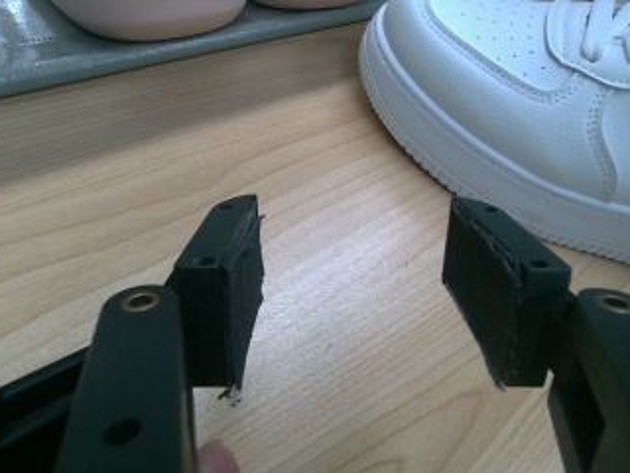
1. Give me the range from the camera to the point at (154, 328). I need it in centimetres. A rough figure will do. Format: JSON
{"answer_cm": 7}
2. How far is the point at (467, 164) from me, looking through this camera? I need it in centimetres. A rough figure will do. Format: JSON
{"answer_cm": 19}
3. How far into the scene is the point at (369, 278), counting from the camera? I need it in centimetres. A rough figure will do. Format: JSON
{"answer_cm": 17}
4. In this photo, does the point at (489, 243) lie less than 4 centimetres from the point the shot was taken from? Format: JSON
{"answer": false}
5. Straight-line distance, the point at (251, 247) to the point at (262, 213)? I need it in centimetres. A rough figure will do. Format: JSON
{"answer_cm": 8}
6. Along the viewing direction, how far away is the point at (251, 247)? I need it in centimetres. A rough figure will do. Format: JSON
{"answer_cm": 9}
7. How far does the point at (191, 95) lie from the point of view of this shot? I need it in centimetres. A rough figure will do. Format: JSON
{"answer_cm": 20}
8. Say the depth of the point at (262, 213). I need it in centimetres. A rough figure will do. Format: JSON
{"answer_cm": 17}
